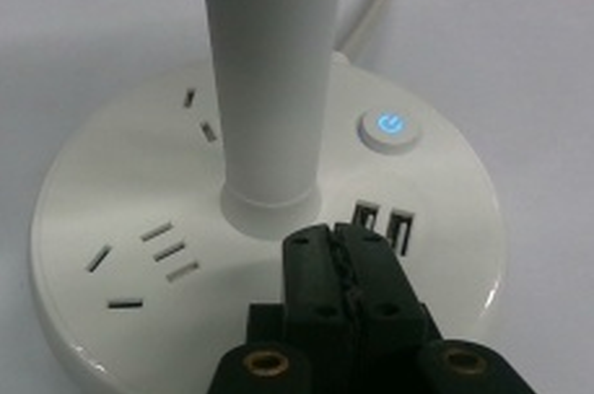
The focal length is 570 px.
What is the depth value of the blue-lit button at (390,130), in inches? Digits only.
5.9
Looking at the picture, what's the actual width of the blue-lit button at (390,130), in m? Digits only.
0.016
